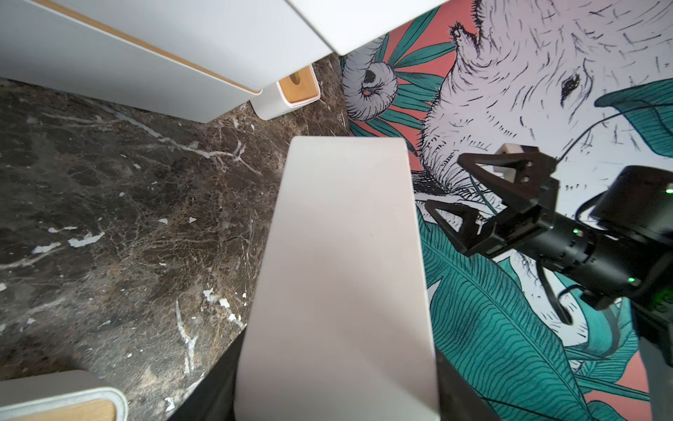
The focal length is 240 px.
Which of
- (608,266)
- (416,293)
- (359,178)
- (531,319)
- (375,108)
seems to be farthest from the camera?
(375,108)

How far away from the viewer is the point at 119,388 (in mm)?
194

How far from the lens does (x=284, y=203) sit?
98 mm

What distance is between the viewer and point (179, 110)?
0.250 metres

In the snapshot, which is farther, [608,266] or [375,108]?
[375,108]

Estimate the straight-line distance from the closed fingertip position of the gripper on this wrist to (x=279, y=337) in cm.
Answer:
2.9

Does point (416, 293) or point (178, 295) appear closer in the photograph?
point (416, 293)

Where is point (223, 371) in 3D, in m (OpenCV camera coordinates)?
(-0.032, 0.047, 0.070)

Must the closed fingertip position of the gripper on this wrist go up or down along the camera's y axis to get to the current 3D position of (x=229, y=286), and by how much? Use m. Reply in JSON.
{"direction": "down", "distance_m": 0.044}

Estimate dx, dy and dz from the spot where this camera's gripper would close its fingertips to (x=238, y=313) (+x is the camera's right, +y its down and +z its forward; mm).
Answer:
(-115, 76, 199)

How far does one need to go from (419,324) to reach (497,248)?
0.875 ft

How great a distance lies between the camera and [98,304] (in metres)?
0.191

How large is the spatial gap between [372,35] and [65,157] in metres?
0.257

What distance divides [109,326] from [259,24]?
9.84 inches

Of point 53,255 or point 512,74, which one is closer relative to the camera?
point 53,255

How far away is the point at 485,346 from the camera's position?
0.577 meters

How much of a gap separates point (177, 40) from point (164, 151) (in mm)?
127

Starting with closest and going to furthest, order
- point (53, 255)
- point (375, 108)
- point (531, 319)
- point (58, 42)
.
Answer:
point (58, 42)
point (53, 255)
point (531, 319)
point (375, 108)

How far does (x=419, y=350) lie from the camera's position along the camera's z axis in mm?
72

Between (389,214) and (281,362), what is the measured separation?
60 millimetres

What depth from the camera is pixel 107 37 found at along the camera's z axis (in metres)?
0.148

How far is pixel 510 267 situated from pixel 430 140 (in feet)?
1.130

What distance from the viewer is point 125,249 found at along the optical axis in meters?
0.210

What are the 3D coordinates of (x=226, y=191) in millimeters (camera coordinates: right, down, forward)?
(-135, -16, 306)

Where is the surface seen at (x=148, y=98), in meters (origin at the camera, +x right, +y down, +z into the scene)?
(-0.170, -0.092, 0.220)

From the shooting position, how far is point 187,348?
0.787ft

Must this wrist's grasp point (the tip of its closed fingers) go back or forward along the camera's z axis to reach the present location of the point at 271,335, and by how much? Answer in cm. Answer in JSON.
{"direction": "back", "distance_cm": 2.1}
